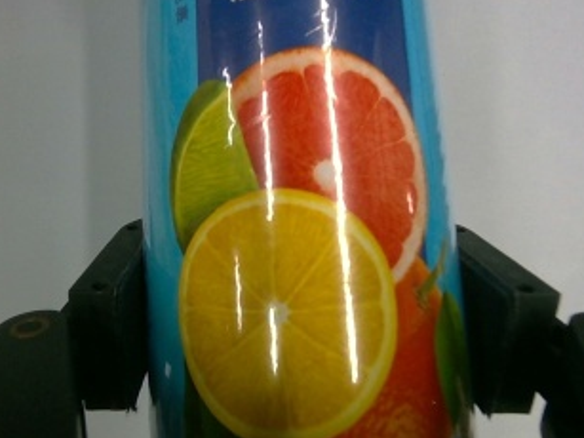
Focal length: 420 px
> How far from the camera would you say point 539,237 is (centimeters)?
27.0
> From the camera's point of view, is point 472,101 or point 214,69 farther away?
point 472,101
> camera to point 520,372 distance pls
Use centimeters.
7.5
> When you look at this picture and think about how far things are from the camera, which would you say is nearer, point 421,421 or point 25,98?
point 421,421
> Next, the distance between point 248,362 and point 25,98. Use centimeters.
18.5
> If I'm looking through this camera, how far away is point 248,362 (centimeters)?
6.4
